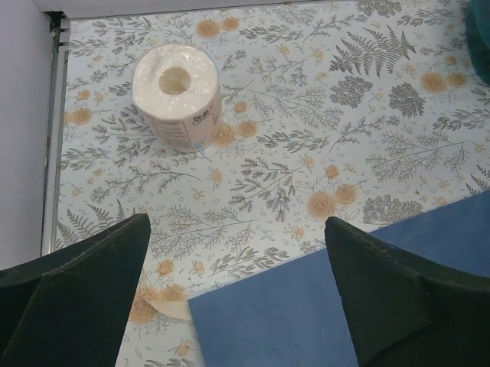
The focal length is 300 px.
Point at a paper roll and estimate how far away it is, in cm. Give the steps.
Pixel: (176, 82)
Endpoints: (173, 44), (180, 150)
Apparent size = sqrt((180 - 173)**2 + (150 - 44)**2) = 106 px
Actual size ~ 13.8 cm
Distance from the camera = focal length * actual size / apparent size = 300 * 13.8 / 106 = 39.1 cm
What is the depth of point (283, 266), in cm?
40.4
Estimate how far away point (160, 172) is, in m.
0.44
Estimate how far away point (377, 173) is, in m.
0.44
